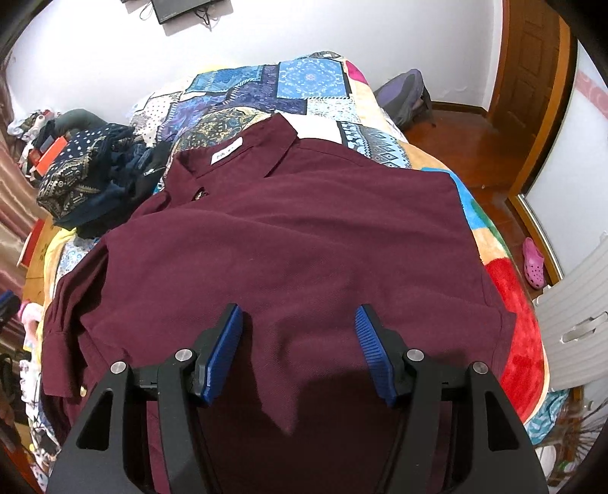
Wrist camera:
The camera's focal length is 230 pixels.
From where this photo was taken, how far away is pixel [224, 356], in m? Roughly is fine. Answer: The depth is 0.08 metres.
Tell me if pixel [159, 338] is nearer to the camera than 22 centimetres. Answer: yes
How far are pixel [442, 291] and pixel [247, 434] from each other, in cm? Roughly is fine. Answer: Straight line: 14 centimetres.
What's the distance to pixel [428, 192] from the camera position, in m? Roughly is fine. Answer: I'd estimate 0.18 metres.
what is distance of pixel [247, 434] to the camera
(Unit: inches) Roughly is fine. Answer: 3 inches from the camera.
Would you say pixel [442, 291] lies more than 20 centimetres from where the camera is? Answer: no
